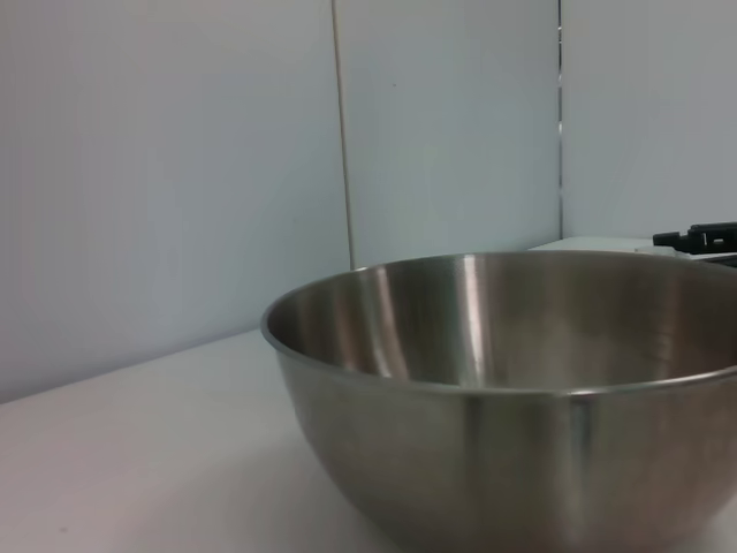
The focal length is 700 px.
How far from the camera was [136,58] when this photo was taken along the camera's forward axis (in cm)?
52.8

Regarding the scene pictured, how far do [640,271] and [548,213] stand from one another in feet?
1.99

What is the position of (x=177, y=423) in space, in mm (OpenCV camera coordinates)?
(-110, 87, 424)

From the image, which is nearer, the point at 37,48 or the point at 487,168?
the point at 37,48

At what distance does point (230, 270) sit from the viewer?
0.61 m

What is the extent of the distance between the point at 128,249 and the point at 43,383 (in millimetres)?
114

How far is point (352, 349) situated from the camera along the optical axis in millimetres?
348

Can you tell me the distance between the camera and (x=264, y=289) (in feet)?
2.08

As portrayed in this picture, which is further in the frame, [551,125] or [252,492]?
[551,125]

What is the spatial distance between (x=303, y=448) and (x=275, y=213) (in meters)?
0.30

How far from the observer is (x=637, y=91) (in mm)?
860

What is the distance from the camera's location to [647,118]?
2.813 ft

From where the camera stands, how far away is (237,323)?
24.31 inches

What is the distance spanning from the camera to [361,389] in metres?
0.21

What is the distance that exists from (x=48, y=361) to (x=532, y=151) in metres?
0.63

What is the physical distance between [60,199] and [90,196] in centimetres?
2.1

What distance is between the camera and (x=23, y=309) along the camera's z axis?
0.49 m

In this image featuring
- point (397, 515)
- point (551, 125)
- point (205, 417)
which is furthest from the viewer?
point (551, 125)

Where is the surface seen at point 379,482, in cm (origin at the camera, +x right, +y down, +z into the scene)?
(0.6, 6.5, 22.5)

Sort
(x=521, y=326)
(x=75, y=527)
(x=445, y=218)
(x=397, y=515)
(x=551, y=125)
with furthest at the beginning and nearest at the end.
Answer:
(x=551, y=125)
(x=445, y=218)
(x=521, y=326)
(x=75, y=527)
(x=397, y=515)

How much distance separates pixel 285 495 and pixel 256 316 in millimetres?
315

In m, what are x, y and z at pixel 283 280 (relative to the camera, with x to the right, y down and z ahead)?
(-0.071, 0.001, 0.645)
